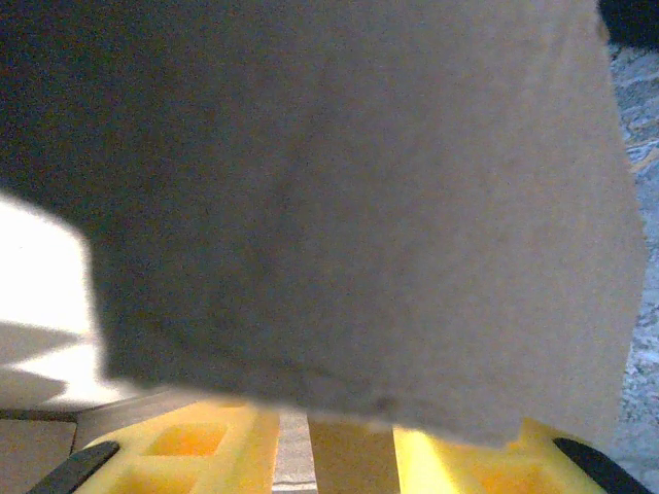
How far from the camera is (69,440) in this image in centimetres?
19.3

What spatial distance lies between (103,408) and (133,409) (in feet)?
0.08

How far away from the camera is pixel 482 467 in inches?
2.26

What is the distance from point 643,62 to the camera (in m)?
0.08

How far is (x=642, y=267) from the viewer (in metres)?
0.08

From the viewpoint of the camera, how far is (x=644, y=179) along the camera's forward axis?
8.1 cm

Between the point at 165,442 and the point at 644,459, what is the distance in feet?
0.29

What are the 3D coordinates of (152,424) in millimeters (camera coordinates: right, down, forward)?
(-32, 31, 71)

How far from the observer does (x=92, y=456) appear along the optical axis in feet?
0.20

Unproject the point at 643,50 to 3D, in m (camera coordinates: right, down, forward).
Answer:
(0.065, -0.041, 0.083)

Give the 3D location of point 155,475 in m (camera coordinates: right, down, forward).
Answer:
(-0.026, 0.034, 0.059)

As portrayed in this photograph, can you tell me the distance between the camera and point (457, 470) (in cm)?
5.6

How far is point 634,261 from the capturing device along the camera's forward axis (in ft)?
0.27

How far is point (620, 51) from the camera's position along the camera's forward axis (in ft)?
0.28
